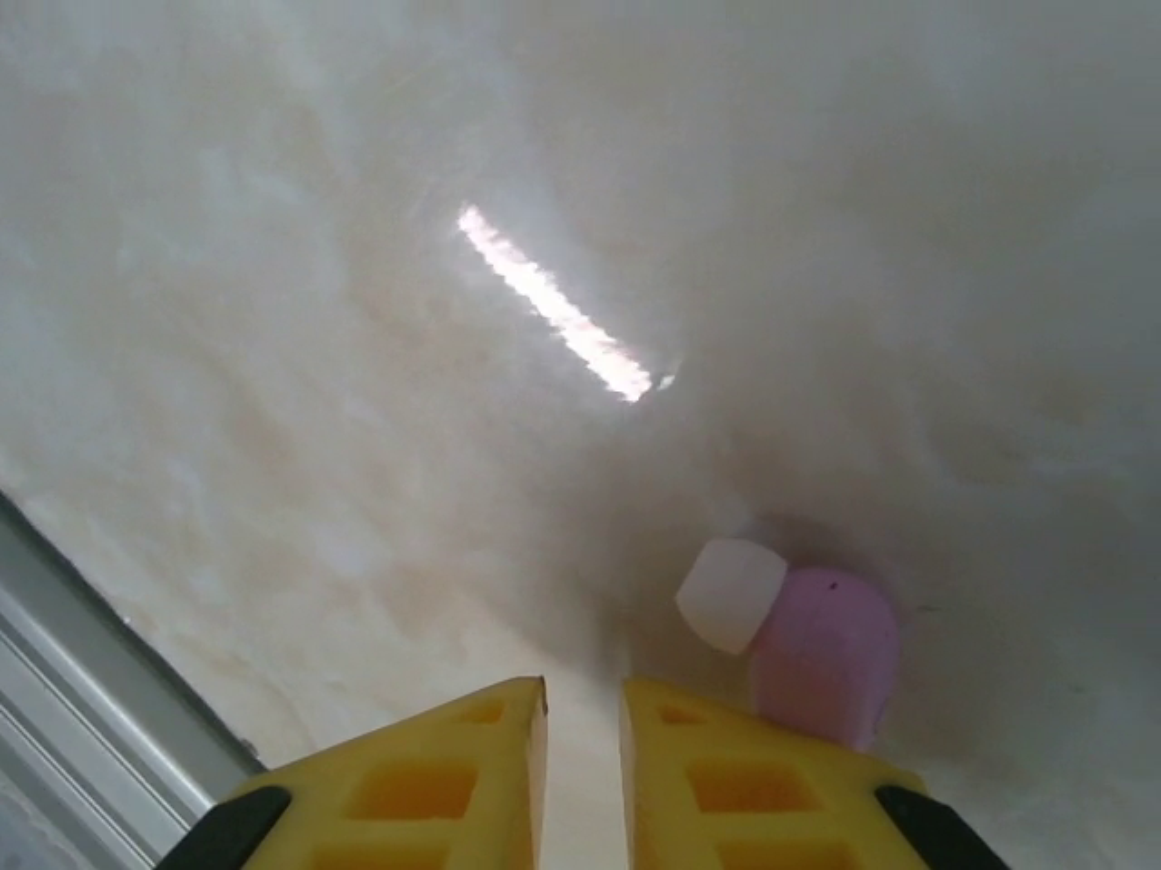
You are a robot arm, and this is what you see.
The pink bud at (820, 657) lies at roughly 7.4 cm from the camera.
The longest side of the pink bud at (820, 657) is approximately 2.6 cm.
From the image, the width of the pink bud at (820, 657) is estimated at 1.7 cm.
